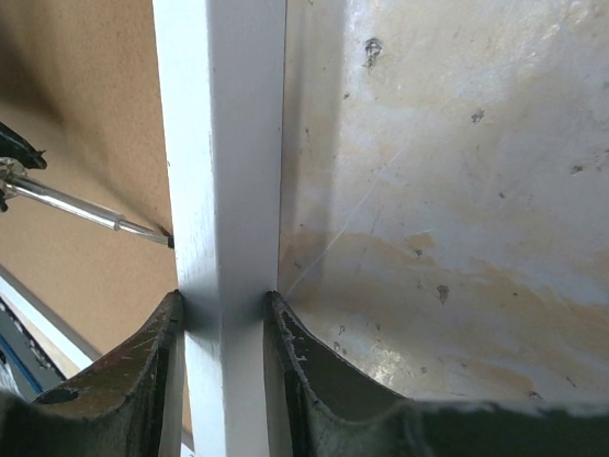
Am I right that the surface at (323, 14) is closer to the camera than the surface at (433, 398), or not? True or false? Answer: True.
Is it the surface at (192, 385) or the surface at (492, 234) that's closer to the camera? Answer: The surface at (492, 234).
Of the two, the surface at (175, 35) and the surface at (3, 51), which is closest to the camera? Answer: The surface at (175, 35).
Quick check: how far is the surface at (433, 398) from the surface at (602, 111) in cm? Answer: About 7.8 cm.
